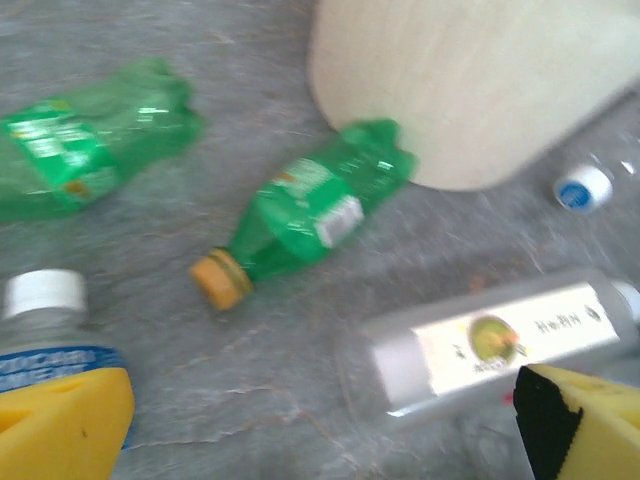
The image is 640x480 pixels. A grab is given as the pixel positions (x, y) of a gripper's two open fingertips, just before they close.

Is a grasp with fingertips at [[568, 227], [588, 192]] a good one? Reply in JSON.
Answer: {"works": true}

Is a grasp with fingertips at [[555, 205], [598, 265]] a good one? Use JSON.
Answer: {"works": false, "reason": "finger_hits_object"}

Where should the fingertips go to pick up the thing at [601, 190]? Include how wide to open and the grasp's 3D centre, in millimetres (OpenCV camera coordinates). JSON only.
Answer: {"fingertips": [[557, 168], [576, 228]], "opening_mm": 59, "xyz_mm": [209, -36, 324]}

